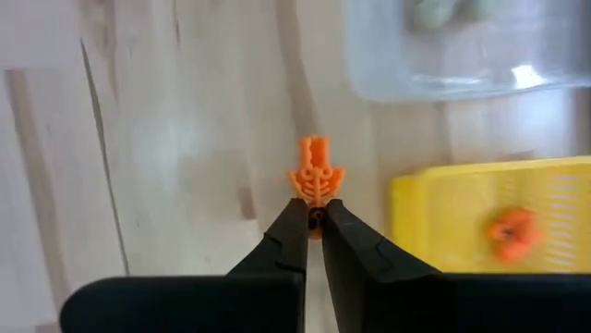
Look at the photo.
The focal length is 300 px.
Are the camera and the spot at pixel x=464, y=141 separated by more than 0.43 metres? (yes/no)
No.
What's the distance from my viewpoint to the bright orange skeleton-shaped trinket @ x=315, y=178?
Approx. 0.106 metres.
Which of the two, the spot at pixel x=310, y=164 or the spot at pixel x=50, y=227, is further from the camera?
The spot at pixel x=50, y=227.
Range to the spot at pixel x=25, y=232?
Approx. 0.179 metres.
